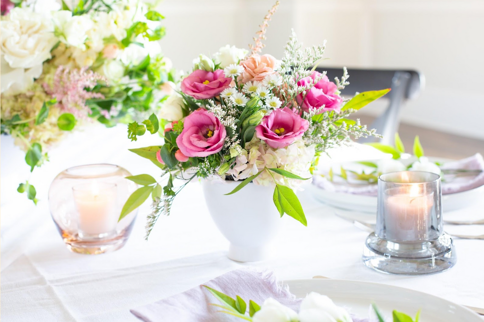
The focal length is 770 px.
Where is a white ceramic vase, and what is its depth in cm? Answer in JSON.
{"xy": [243, 217], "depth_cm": 98.0}
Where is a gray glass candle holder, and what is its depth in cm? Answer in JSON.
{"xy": [409, 227], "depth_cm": 95.1}
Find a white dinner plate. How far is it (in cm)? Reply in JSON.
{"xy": [384, 299], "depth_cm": 85.0}
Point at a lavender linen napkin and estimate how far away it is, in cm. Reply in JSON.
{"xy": [223, 284], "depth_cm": 85.3}
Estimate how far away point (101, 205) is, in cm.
106.3
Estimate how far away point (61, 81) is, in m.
1.164
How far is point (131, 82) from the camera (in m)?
1.281
